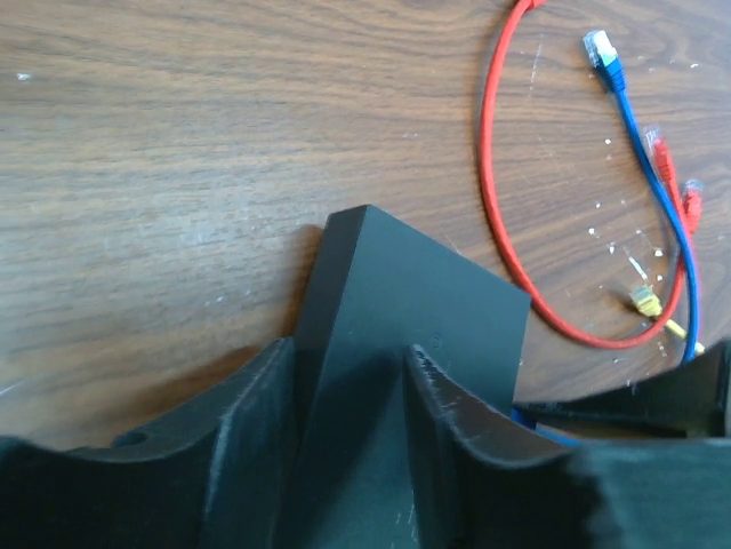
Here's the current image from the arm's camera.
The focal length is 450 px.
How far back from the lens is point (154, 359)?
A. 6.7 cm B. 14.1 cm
B.
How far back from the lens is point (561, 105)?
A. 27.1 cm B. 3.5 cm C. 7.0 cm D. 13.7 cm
A.
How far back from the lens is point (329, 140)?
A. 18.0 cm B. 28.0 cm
A.
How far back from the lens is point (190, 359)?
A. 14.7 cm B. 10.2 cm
A.
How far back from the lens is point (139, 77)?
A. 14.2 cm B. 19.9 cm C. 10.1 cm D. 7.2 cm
A.
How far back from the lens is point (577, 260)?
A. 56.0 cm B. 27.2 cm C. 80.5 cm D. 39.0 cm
B.
